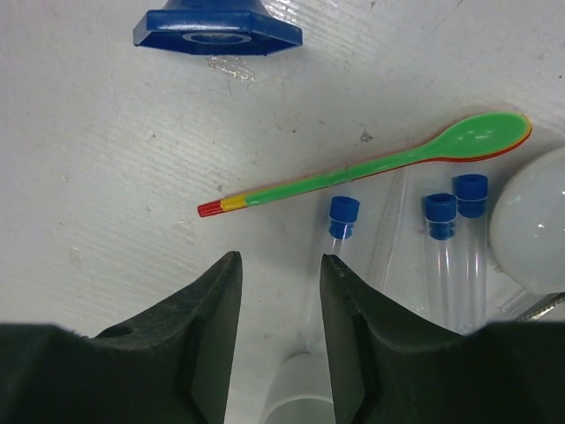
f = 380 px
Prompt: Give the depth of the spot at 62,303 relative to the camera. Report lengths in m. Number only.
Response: 0.203

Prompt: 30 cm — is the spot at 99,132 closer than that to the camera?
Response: Yes.

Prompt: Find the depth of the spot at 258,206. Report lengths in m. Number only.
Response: 0.179

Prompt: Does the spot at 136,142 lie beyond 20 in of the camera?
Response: No.

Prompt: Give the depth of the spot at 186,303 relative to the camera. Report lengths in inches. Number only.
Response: 3.6

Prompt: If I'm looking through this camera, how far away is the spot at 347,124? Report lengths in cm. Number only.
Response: 16.5

